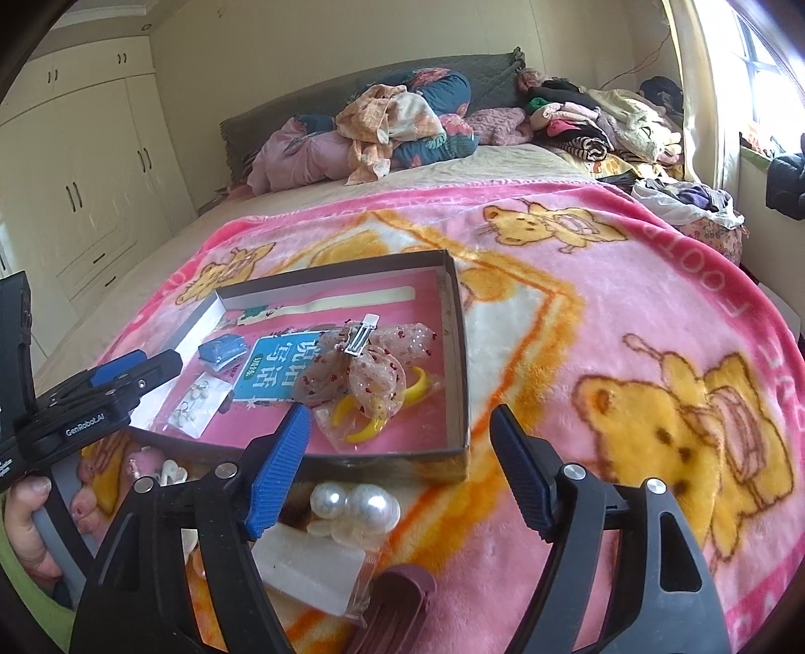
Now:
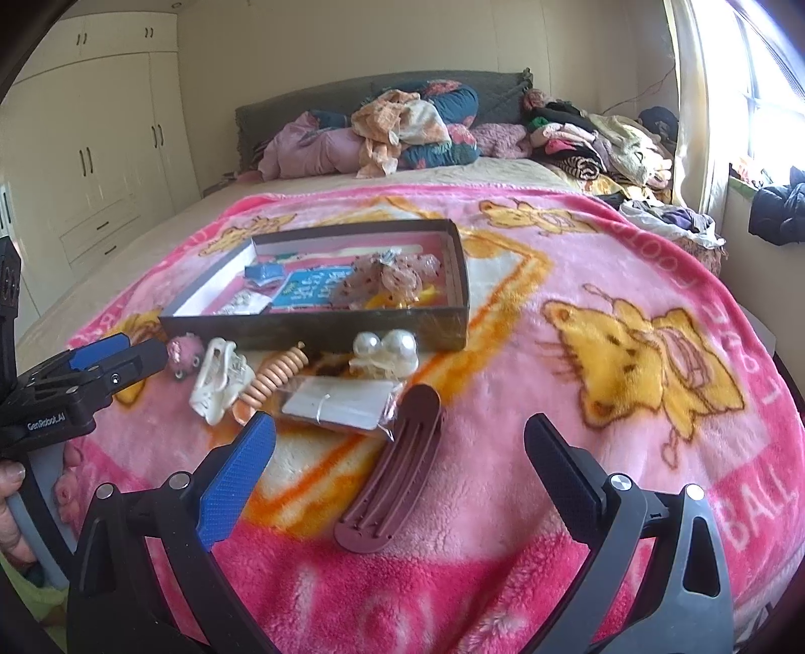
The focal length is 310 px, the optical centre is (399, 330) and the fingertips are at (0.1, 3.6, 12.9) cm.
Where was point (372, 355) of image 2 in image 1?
[335, 518]
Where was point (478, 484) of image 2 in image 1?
out of view
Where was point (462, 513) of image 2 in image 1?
out of view
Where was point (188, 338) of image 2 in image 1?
[145, 453]
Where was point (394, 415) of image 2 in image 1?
[364, 604]
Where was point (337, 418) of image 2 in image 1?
[300, 594]
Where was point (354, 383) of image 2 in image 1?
[319, 547]
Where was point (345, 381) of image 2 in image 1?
[309, 541]
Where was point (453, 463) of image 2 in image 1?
[440, 644]
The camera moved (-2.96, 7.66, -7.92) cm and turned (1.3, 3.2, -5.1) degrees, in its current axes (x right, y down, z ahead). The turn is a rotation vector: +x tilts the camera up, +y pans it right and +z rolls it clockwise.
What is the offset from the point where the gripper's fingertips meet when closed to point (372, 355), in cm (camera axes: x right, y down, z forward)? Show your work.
Match in image 1: (335, 518)
Lens distortion: too large to triangulate
Depth ≈ 20.5 cm
Right of the camera = (x − centre x) × depth ÷ focal length = (372 − 399) × 20.5 ÷ 310 = -1.8 cm
Down from the camera = (y − centre y) × depth ÷ focal length = (355 − 330) × 20.5 ÷ 310 = 1.7 cm
Offset = (right, down, depth) − fingertips = (-1.8, 1.7, 20.5) − (0.1, 3.6, 12.9) = (-1.9, -1.9, 7.6) cm
Would closing now pinch that exact spot? no
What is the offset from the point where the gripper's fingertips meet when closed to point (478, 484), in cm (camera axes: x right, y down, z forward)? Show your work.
Match in image 1: out of view, so can't triangulate
Depth ≈ 15.1 cm
Right of the camera ≈ 4.3 cm
Down from the camera ≈ 8.4 cm
Offset = (right, down, depth) − fingertips = (4.3, 8.4, 15.1) − (0.1, 3.6, 12.9) = (4.2, 4.8, 2.2) cm
Would closing now pinch that exact spot? no
